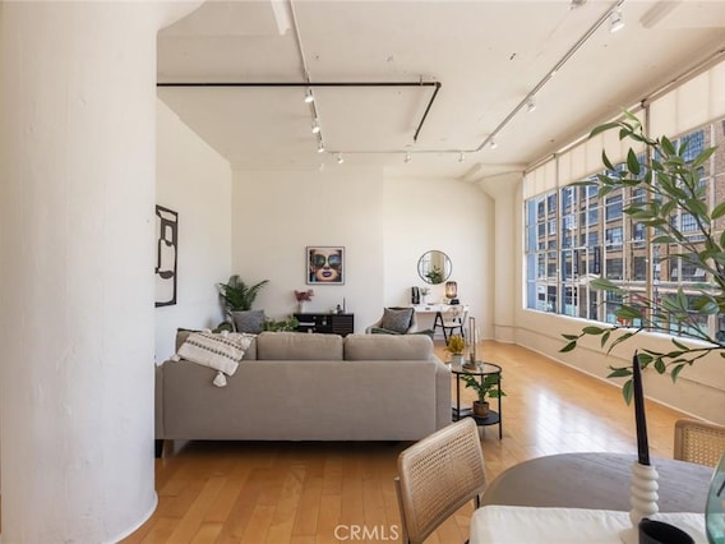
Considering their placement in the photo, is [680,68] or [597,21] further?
[680,68]

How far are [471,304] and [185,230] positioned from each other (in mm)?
5326

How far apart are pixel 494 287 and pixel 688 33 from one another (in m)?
4.99

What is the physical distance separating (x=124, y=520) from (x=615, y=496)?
2.20 meters

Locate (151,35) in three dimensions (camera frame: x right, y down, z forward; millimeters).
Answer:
(-1165, -1304, 2137)

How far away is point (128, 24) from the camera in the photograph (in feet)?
6.48

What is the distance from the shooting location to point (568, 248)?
5928 mm

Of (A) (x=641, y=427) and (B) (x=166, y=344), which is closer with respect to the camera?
(A) (x=641, y=427)

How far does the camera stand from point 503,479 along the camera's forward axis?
112 centimetres

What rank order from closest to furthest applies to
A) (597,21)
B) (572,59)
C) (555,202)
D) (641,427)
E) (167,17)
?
1. (641,427)
2. (167,17)
3. (597,21)
4. (572,59)
5. (555,202)

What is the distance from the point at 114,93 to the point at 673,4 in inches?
142

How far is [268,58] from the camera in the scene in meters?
3.35

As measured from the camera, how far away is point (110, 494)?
6.30 ft

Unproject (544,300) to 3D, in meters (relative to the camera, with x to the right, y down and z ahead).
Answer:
(3.08, 0.49, 6.76)

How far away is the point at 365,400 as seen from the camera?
275cm

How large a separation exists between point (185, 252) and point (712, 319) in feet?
18.2

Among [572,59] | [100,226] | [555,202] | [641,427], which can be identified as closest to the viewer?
[641,427]

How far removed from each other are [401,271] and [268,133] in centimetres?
375

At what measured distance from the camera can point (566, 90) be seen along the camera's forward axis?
13.4ft

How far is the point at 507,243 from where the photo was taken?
753 centimetres

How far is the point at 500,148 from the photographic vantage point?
594 cm

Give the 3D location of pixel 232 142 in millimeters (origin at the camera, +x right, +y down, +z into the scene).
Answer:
(-1807, -1803, 5430)

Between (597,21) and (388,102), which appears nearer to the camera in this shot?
(597,21)
